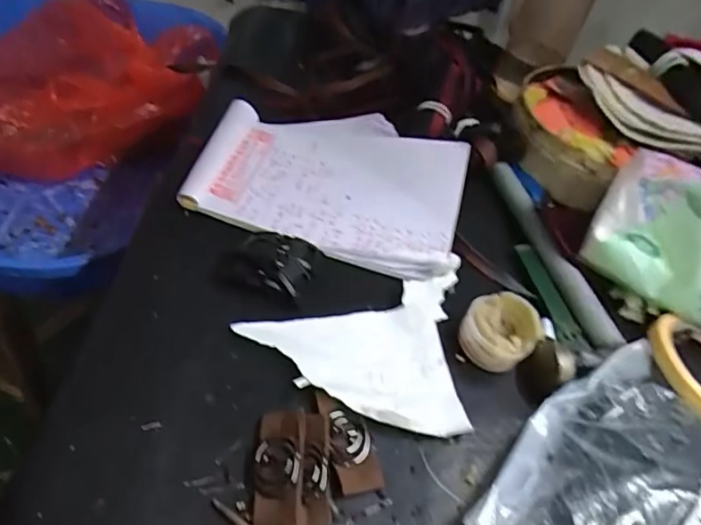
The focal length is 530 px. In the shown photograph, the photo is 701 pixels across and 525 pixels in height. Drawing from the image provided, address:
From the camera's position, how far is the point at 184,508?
27.3 cm

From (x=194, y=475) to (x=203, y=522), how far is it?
25 millimetres

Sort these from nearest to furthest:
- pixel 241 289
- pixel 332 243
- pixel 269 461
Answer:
pixel 269 461, pixel 241 289, pixel 332 243

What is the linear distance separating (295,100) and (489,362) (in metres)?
0.341

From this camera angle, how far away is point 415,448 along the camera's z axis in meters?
0.319

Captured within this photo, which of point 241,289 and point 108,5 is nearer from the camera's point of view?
point 241,289

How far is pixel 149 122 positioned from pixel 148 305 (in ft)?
1.638

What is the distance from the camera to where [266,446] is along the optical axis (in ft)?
0.959

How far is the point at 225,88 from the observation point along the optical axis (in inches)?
23.09

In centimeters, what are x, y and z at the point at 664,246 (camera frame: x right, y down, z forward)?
(22.6, -1.2, 39.1)

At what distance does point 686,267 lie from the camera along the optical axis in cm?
38.0

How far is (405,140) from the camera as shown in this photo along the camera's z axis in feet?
1.503

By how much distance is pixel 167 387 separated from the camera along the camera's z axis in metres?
0.316

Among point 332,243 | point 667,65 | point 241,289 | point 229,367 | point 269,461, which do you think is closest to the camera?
point 269,461

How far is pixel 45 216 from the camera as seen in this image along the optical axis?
736 millimetres

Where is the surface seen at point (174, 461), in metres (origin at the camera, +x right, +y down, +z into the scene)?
(-0.098, 0.110, 0.287)

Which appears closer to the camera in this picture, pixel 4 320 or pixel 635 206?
pixel 635 206

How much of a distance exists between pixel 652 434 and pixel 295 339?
0.220 metres

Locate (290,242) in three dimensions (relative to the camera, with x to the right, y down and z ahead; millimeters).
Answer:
(-45, -15, 392)

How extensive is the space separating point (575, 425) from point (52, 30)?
92.2cm

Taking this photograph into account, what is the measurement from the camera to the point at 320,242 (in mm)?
404

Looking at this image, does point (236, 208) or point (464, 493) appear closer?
point (464, 493)

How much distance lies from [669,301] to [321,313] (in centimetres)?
25.1
